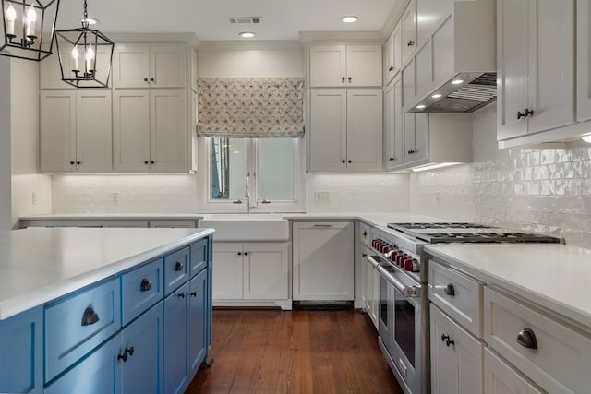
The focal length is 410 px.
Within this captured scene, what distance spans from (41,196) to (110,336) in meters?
3.63

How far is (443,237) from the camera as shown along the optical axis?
1.93m

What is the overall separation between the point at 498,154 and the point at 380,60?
2.03 meters

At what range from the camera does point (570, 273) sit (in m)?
1.23

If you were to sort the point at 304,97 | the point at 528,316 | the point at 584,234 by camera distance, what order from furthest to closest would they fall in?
1. the point at 304,97
2. the point at 584,234
3. the point at 528,316

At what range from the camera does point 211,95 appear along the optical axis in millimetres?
4367

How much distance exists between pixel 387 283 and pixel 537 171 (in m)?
1.03

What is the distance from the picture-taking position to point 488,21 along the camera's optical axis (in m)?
1.94

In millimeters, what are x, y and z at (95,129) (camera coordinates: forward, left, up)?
(4145, 2031, 685)

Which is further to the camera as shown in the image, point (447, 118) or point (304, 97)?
point (304, 97)

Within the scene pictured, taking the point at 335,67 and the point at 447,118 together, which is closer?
the point at 447,118

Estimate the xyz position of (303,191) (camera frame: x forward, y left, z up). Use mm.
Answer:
(4406, -85, 60)

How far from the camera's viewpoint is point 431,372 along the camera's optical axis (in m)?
1.81

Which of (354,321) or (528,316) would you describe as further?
(354,321)

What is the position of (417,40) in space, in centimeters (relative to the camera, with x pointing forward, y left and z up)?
(282, -85, 108)

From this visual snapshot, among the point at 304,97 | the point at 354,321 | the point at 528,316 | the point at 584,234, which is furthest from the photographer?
the point at 304,97

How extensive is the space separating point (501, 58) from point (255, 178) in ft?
9.89

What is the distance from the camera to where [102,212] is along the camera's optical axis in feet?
14.6

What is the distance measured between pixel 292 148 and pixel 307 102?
0.58m

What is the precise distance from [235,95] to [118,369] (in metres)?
3.43

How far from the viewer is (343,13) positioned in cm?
363

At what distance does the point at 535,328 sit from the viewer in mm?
1037

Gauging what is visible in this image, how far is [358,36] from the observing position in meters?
4.08
